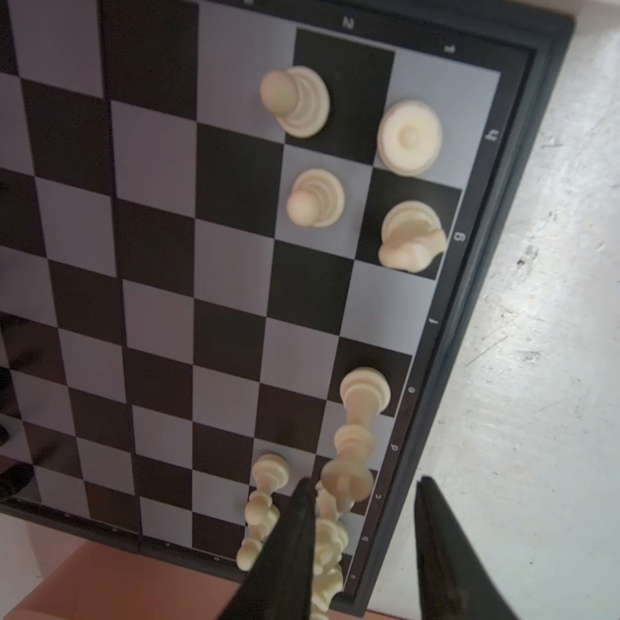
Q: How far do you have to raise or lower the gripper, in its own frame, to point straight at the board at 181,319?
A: Up by 1.0 inches.
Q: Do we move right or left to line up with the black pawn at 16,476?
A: Left.
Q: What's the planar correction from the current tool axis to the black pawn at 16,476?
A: Left by 7.0 inches, down by 2.6 inches.
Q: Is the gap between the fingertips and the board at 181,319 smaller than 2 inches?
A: Nope.
